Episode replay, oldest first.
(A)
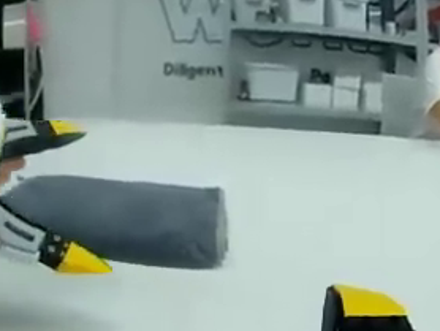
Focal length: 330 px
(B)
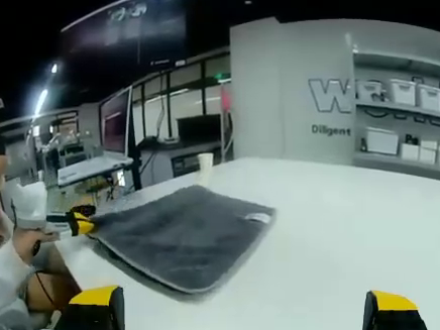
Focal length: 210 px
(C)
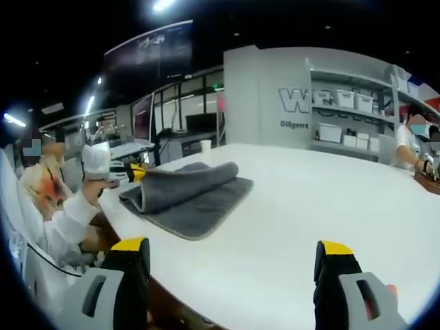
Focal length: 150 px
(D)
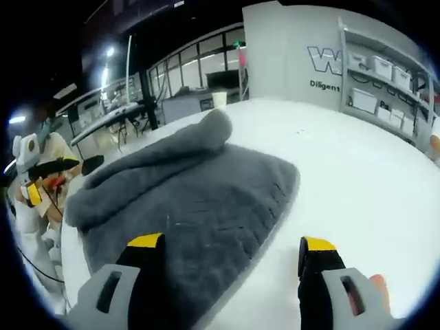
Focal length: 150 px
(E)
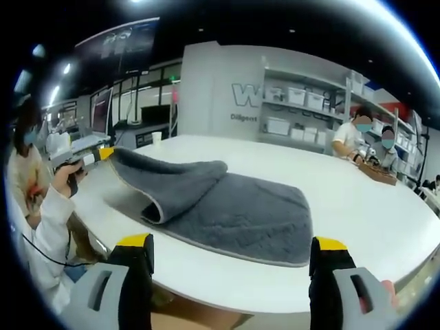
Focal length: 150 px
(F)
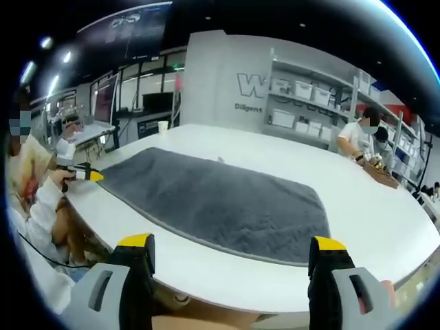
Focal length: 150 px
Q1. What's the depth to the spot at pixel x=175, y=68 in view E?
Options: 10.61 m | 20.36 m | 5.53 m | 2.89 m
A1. 2.89 m

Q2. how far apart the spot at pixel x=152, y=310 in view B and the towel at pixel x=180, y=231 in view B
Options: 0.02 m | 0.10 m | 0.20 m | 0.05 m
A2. 0.20 m

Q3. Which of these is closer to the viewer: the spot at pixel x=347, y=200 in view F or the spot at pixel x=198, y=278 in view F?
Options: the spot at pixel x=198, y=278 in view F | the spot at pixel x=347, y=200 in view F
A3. the spot at pixel x=198, y=278 in view F

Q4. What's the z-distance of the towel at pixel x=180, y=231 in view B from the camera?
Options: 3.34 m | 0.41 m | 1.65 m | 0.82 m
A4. 0.41 m

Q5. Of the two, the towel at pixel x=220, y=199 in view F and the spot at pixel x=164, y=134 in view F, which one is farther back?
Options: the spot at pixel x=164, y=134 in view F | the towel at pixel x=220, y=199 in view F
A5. the spot at pixel x=164, y=134 in view F

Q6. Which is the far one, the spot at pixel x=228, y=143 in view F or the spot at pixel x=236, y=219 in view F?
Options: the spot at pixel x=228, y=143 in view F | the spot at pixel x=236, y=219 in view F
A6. the spot at pixel x=228, y=143 in view F

